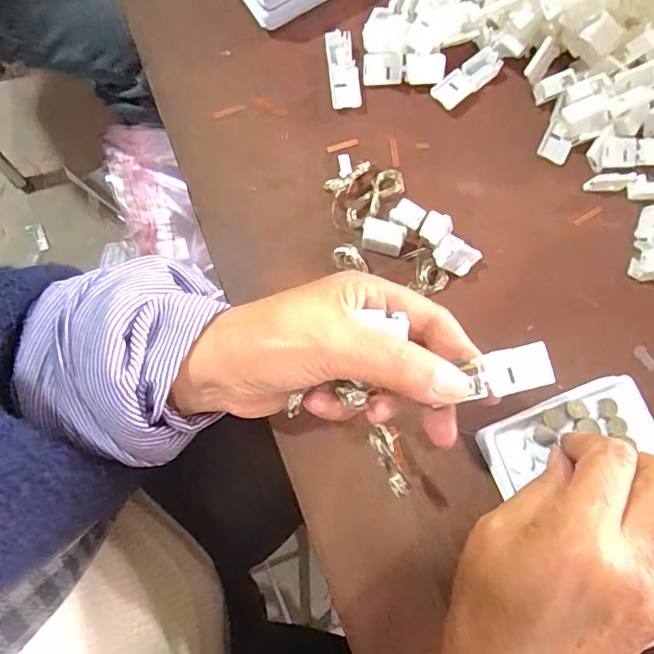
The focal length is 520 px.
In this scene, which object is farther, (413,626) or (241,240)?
(241,240)

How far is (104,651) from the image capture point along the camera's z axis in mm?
275

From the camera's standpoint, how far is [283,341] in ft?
0.772

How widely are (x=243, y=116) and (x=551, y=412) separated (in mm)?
277

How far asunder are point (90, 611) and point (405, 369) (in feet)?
0.711

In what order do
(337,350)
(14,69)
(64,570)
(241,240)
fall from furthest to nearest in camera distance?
(14,69) → (241,240) → (64,570) → (337,350)

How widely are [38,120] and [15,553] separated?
1216 millimetres

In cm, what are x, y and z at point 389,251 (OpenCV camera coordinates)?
(4.0, -4.8, 32.9)

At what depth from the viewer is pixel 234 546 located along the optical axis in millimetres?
501

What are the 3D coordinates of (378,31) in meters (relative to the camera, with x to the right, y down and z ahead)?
(0.036, -0.207, 0.361)

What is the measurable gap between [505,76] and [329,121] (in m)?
0.135

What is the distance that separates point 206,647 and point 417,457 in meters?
0.212

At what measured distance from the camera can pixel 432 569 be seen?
298 mm

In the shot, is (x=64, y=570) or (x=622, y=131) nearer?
(x=64, y=570)

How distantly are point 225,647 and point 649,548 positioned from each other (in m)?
0.322

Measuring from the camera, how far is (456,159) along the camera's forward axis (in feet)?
1.188

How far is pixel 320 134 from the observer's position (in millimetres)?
356

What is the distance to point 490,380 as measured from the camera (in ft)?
0.785

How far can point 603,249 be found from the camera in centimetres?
35.2

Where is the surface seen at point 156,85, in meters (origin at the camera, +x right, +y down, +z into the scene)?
(-0.120, -0.170, 0.363)

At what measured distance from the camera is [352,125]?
36.0 cm

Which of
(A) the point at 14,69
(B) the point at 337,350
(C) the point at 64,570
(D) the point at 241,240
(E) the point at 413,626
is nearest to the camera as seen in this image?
(B) the point at 337,350
